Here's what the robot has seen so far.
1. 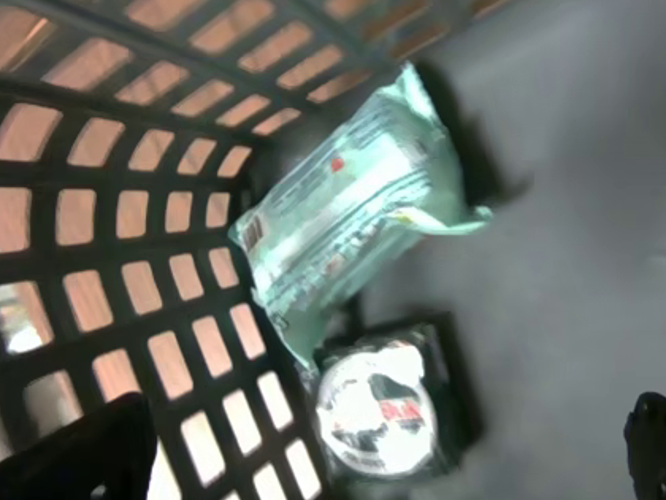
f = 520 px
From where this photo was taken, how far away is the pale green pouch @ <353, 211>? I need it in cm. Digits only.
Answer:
20.1
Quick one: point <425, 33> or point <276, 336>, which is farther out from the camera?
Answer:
point <276, 336>
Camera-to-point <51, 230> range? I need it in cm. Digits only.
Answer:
18.9
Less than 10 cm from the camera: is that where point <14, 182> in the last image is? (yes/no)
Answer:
no
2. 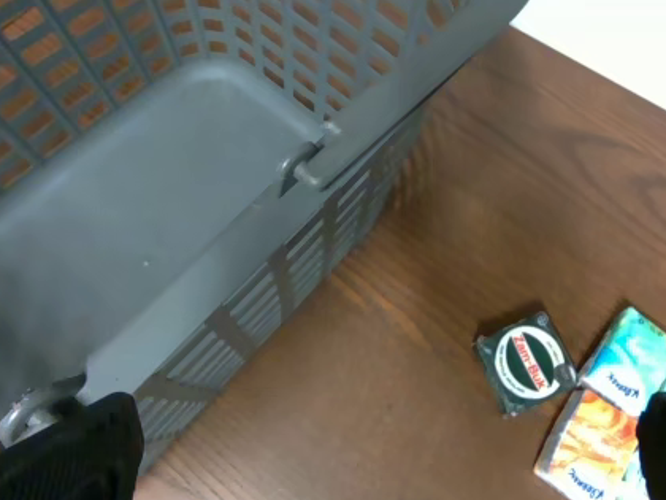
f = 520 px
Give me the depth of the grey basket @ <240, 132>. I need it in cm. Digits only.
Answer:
46.3
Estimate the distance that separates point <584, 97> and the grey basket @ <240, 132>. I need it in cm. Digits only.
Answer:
34.5
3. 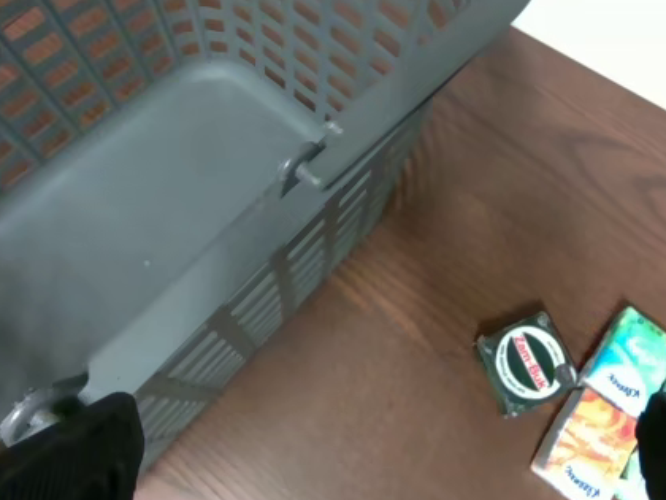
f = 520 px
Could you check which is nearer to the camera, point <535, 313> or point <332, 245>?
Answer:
point <332, 245>
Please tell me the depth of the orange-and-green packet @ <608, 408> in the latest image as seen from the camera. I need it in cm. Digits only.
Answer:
36.7
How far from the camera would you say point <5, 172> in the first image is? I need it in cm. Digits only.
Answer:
17.1
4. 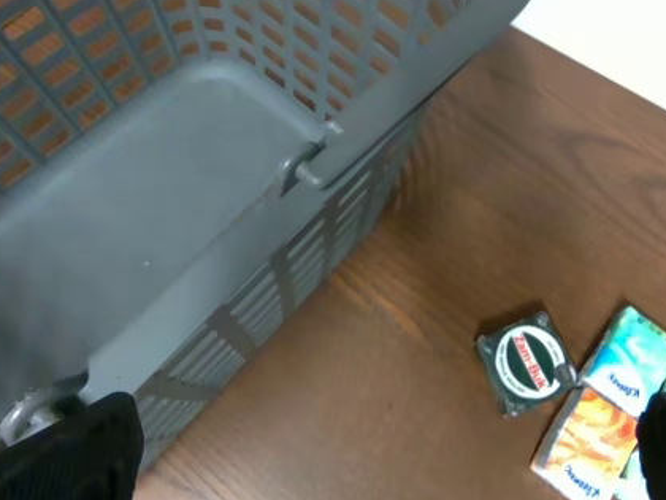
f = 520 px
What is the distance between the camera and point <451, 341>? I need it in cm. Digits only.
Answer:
41.7
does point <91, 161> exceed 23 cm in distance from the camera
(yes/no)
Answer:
yes
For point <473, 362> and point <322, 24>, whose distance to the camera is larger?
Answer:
point <473, 362>
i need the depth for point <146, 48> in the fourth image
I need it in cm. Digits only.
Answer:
43.7
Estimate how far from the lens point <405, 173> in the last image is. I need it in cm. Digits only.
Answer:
47.3
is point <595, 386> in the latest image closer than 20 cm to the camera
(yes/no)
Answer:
no
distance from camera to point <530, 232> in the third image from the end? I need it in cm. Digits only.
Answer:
45.1
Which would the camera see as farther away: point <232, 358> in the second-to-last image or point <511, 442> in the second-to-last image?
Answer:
point <511, 442> in the second-to-last image
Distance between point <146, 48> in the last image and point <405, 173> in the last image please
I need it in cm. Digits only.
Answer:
24.2
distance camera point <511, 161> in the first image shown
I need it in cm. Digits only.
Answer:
21.0
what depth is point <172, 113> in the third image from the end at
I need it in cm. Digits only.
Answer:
46.8
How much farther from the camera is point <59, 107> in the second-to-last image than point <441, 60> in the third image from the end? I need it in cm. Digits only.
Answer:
23.3
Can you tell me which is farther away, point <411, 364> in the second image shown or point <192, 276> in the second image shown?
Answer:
point <411, 364> in the second image shown
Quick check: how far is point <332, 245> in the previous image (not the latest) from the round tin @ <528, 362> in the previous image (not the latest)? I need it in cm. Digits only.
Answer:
19.1
